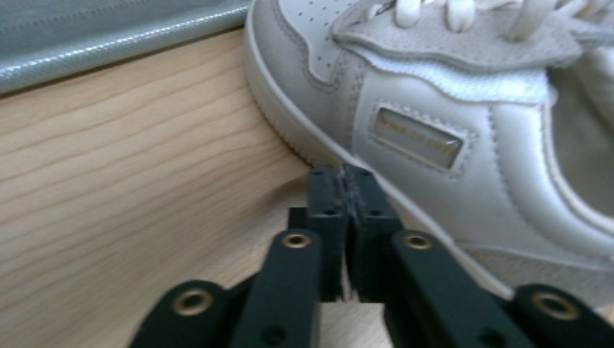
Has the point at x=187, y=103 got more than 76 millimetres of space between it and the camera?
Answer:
Yes.
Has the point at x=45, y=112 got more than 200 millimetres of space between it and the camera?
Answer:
No.
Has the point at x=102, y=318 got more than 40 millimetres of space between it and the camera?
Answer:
Yes.
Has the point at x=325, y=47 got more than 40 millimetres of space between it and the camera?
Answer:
Yes.
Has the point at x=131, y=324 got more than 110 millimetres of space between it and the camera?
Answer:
No.
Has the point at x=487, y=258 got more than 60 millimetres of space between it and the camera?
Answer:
Yes.
